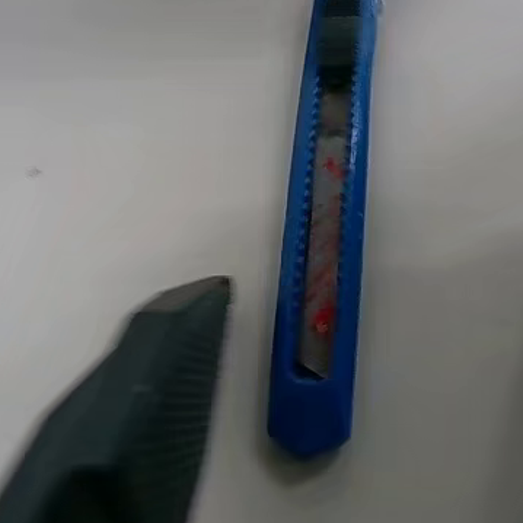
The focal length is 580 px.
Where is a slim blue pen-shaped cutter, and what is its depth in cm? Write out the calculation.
Position in the image: (324, 229)
Endpoints: (287, 197), (365, 203)
Size in the image = sqrt((365 - 287)^2 + (203 - 197)^2) = 78 px
Real size: about 1.5 cm
Depth = focal length * real size / size in the image = 580 * 1.5 / 78 = 11.2 cm
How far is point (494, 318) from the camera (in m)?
0.102
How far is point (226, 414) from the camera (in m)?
0.097
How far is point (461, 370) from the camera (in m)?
0.099
